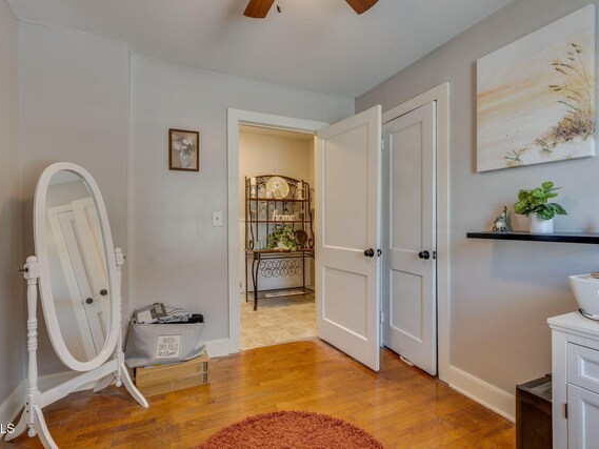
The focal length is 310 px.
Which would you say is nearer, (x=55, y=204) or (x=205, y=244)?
(x=55, y=204)

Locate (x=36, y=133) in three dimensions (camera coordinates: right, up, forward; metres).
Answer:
(-1.65, 0.57, 1.91)

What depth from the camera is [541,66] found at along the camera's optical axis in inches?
61.8

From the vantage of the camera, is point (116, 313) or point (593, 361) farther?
point (116, 313)

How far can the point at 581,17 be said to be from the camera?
1423 millimetres

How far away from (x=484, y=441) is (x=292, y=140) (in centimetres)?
421

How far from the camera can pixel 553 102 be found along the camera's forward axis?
1527 mm

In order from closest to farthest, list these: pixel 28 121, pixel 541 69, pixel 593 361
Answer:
pixel 593 361, pixel 541 69, pixel 28 121

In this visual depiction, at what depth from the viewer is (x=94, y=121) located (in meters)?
2.04

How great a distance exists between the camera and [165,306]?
2.35 metres

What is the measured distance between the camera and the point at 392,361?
2.45m

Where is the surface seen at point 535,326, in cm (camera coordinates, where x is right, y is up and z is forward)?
(122, -53, 161)

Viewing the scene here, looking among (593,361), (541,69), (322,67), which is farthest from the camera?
(322,67)

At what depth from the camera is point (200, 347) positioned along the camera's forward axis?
226 cm

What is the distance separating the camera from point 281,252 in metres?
4.31

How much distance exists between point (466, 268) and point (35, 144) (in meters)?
2.83

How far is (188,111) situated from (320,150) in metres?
1.17

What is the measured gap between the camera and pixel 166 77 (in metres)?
2.36

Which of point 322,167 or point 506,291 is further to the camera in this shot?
point 322,167

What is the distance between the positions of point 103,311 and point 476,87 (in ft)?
8.72

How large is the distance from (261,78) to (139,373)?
2399 millimetres

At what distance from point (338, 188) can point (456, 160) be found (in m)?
0.94

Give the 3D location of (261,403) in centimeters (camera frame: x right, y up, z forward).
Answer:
(-23, -109, 188)
